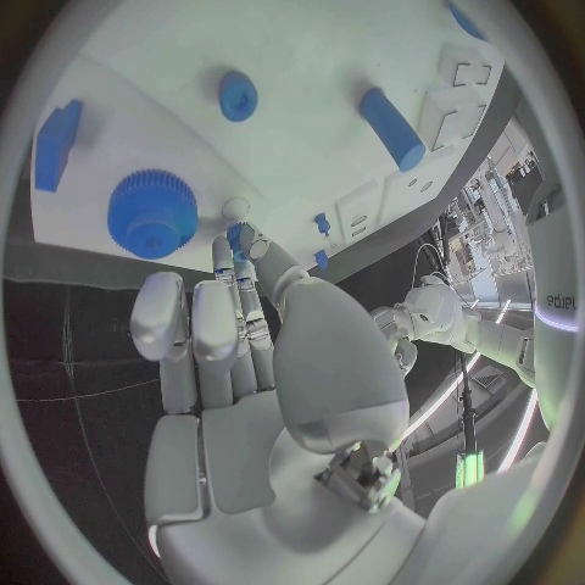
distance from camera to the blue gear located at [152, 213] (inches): 2.7
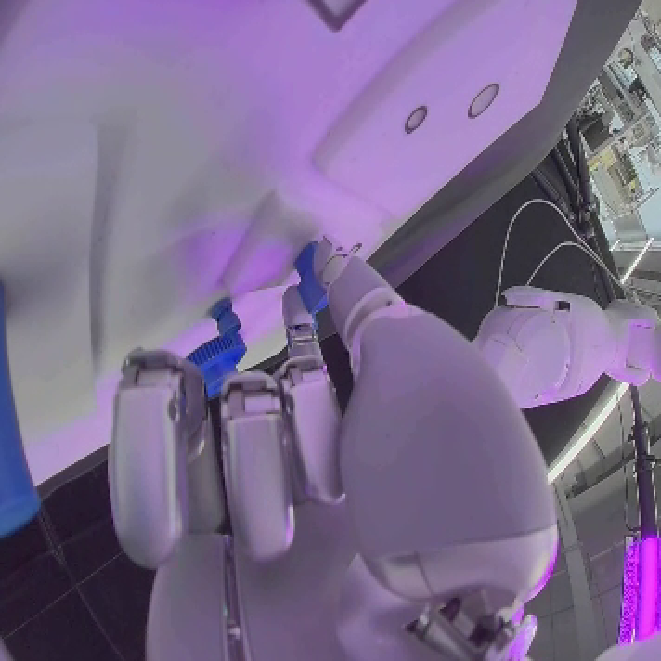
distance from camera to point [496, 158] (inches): 8.0
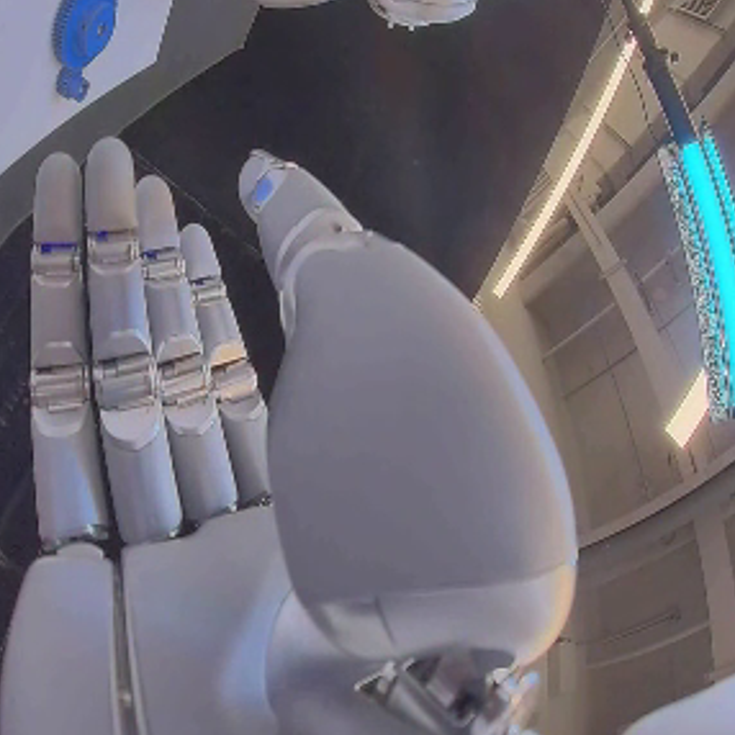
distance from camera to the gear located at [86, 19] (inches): 4.7
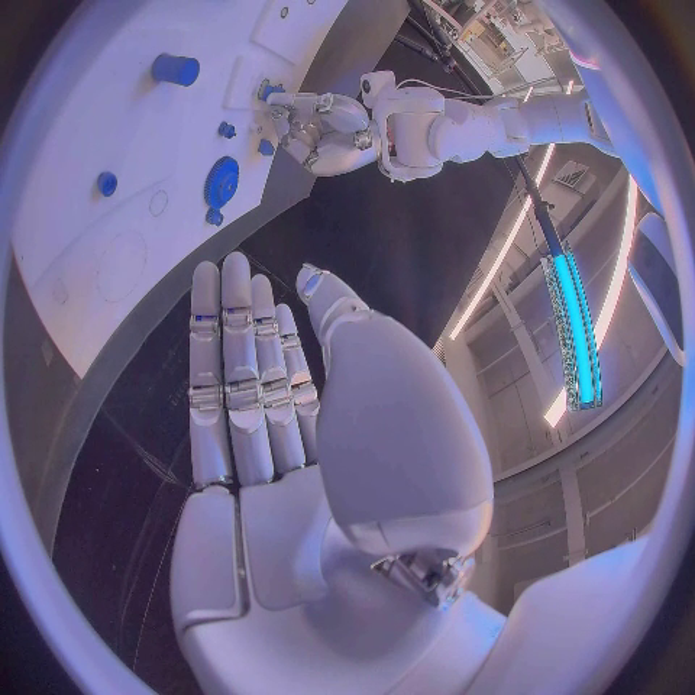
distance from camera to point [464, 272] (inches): 41.1
